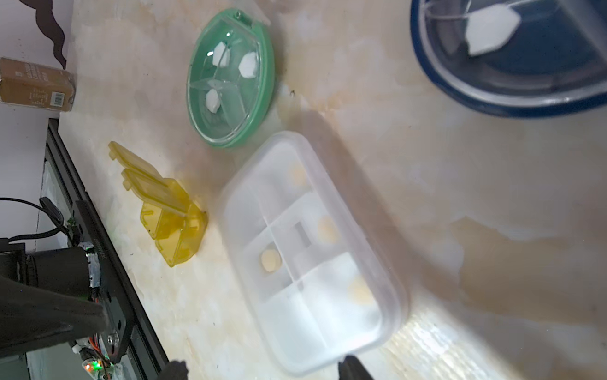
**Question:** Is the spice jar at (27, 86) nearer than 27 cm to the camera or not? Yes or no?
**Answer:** No

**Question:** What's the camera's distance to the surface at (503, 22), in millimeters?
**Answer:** The camera is 110 mm from the surface at (503, 22).

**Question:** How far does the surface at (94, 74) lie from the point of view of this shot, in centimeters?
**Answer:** The depth is 36.4 cm.

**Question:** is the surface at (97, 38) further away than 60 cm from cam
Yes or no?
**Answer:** No

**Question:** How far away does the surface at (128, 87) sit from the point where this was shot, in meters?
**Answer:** Roughly 0.300 m.

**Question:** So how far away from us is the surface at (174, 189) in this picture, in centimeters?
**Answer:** Its depth is about 21.3 cm.

